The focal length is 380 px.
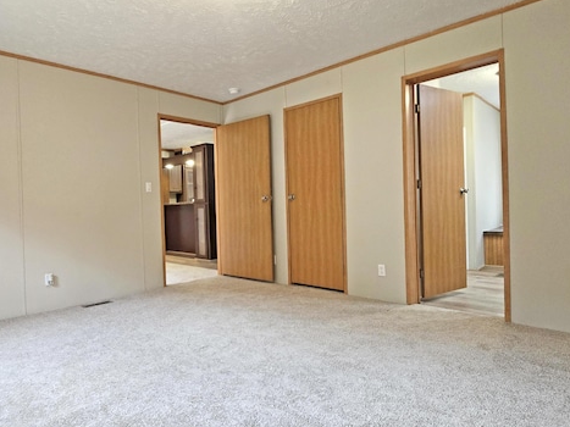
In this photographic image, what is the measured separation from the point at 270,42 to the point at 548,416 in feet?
10.3

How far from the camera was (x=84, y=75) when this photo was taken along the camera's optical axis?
3.79m

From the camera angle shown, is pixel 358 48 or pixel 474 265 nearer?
pixel 358 48

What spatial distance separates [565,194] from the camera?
9.33 ft

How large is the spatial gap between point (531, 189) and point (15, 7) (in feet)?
12.8

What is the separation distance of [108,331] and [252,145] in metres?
2.85

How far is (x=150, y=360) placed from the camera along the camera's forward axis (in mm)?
2263

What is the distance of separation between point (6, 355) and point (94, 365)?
690 mm

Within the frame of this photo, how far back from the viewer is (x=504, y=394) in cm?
189

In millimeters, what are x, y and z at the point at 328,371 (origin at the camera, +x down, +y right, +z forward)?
(866, 235, 2121)

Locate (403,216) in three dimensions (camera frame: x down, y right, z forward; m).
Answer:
(0.03, 1.08, 3.66)

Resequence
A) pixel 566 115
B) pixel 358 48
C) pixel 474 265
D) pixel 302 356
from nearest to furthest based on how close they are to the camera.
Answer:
pixel 302 356 < pixel 566 115 < pixel 358 48 < pixel 474 265

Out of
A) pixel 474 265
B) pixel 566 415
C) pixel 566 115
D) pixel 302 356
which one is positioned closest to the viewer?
pixel 566 415

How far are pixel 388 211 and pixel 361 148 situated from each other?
0.69 metres

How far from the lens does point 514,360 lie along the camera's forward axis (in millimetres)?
2316

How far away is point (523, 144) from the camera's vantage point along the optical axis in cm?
301

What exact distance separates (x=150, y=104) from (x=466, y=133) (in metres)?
4.38

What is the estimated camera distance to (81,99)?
3.76 meters

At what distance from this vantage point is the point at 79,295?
3.70 meters

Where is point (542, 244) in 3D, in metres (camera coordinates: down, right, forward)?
(0.23, 1.85, 2.94)

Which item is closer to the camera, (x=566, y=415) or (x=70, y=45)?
(x=566, y=415)

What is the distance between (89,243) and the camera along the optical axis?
3.79 meters

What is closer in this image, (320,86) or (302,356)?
(302,356)
